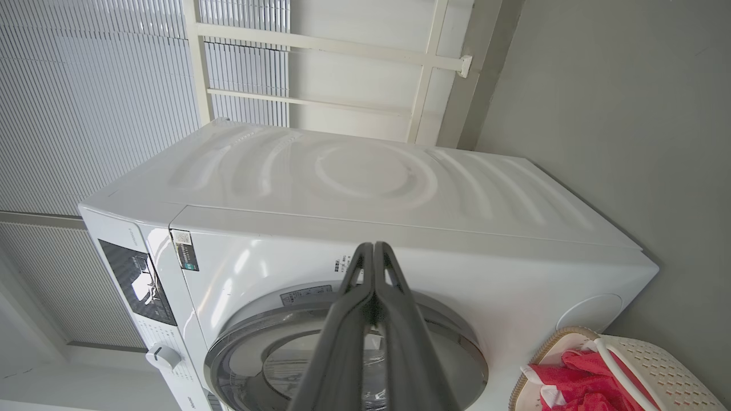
> Guess how far the spot at (164, 186) is from the lens.
40.2 centimetres.
> How far back from the lens is the spot at (497, 302)?
39.7 centimetres.
> From the camera, how far is the spot at (365, 43)?
99.5 centimetres.
> please estimate depth for the spot at (573, 230)
39.8 centimetres.
> Looking at this photo, is the spot at (150, 115) farther from the camera than the spot at (523, 301)?
Yes.
> At what distance from the camera does the spot at (527, 311) appear?
40.6 centimetres.
